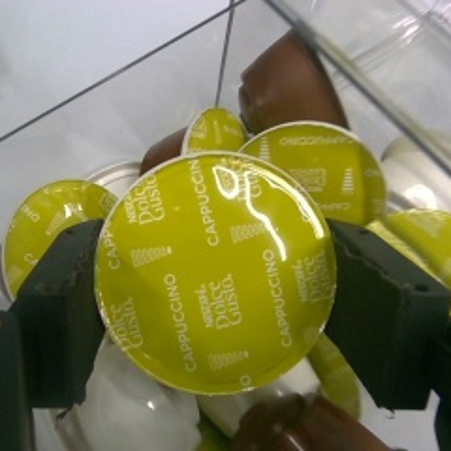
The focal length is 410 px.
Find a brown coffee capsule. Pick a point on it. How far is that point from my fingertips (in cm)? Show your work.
Where the fingertips would meet: pixel (208, 249), depth ~ 11.2 cm
Brown coffee capsule: pixel (286, 94), depth ~ 14.9 cm
Ahead = object depth - fingertip depth = 14.9 - 11.2 = 3.7 cm
Right of the fingertips ~ 3.2 cm
Down from the fingertips ~ -5.4 cm
Distance = sqrt(ahead**2 + right**2 + down**2) = sqrt(3.7**2 + 3.2**2 + (-5.4)**2) = 7.3 cm
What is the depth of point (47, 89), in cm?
24.9
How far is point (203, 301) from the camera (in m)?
0.086
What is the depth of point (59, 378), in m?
0.071
